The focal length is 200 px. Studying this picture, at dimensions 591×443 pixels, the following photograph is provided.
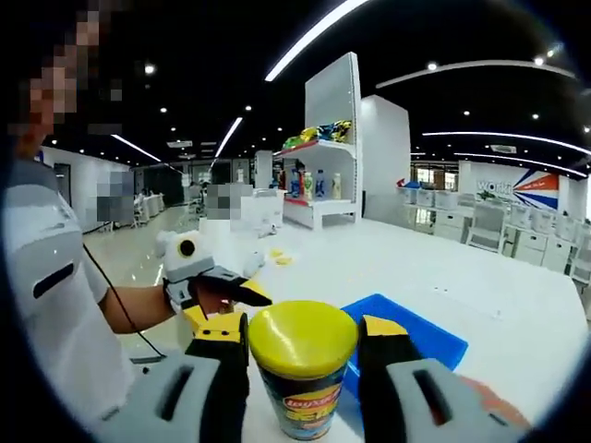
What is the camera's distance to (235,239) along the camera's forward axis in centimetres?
97.7

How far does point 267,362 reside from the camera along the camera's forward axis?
74 millimetres

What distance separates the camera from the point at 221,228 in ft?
3.963

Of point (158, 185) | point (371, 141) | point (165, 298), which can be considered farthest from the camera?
point (158, 185)

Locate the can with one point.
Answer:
(300,406)

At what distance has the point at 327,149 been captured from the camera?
1170mm

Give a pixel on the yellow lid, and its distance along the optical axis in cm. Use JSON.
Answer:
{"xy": [302, 337], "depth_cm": 8.6}

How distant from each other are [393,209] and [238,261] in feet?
7.603

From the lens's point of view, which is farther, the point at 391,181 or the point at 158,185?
the point at 158,185

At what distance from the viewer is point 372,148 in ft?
8.753

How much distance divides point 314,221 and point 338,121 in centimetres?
70.9

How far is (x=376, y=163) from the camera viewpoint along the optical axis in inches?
106.83

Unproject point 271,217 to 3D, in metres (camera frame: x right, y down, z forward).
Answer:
(-0.208, -0.031, 1.159)

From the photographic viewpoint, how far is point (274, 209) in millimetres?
1163

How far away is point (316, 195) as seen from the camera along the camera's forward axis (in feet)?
5.024

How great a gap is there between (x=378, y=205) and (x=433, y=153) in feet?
16.476

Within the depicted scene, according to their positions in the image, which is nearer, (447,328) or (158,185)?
(447,328)

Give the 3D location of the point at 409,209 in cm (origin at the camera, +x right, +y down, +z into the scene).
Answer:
(147.5, -19.2, 248.4)

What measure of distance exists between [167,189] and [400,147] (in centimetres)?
700.2

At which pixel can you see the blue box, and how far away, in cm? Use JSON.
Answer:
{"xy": [416, 332], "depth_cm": 26.8}
